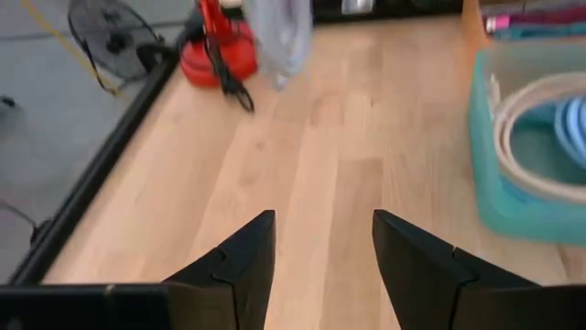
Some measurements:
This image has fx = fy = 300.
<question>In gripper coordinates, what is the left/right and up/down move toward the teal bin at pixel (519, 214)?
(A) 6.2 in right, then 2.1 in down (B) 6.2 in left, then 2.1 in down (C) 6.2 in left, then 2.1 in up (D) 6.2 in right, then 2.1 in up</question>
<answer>(A) 6.2 in right, then 2.1 in down</answer>
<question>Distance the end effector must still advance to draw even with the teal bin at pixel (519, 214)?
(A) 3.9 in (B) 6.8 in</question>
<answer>(A) 3.9 in</answer>
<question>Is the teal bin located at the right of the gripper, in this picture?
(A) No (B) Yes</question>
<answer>(B) Yes</answer>
